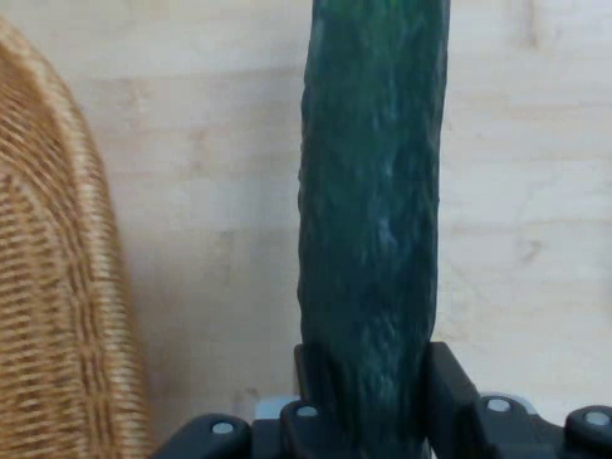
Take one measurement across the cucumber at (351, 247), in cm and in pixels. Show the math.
Real span ≈ 3.4 cm
Opposite edges: (300, 246), (437, 251)
Apparent span = √((437 - 300)² + (251 - 246)²) = 137 px
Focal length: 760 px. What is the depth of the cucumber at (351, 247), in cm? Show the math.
Distance = focal length · real span / apparent span = 760 · 3.4 / 137 = 18.9 cm
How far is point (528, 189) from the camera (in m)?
0.306
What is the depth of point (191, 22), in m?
0.346
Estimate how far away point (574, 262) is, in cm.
29.8
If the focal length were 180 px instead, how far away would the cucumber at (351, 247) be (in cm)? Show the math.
Distance = focal length · real span / apparent span = 180 · 3.4 / 137 = 4.5 cm
